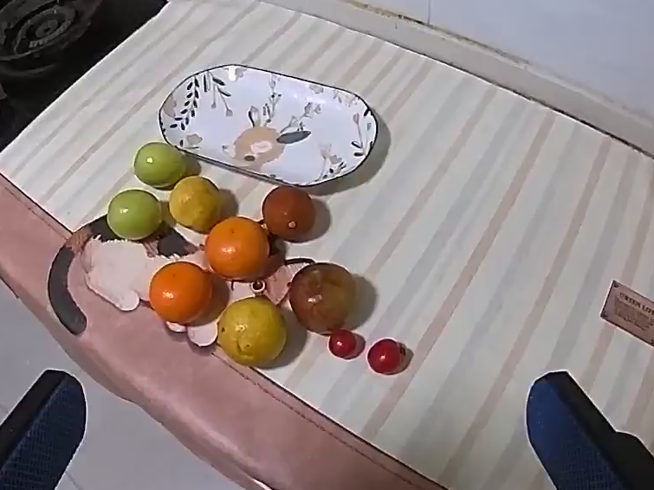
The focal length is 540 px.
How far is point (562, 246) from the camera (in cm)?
53.7
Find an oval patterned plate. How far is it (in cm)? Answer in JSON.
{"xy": [253, 120], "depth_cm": 66.3}
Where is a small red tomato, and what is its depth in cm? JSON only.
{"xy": [387, 355], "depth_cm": 47.3}
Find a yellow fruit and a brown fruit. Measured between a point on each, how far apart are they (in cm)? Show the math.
Yellow fruit: pixel (253, 332), depth ≈ 46.1 cm
Brown fruit: pixel (325, 289), depth ≈ 48.0 cm
Gap across the image ≈ 7.2 cm
Depth gap = 48.0 - 46.1 = 1.9 cm
Total distance = √(gap across the image² + depth gap²) = √(7.2² + 1.9²) = 7.4 cm
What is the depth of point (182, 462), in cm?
117.2
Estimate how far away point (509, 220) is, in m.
0.561
